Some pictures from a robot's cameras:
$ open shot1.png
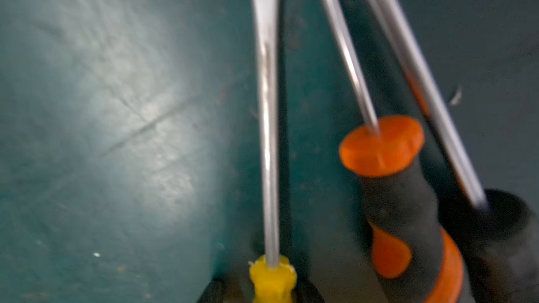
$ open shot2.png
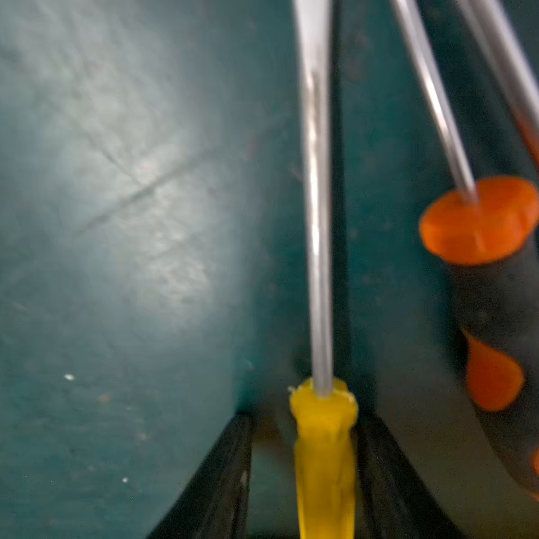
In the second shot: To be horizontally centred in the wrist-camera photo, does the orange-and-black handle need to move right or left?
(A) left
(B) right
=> (A)
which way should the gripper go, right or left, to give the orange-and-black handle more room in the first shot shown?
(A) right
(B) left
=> (B)
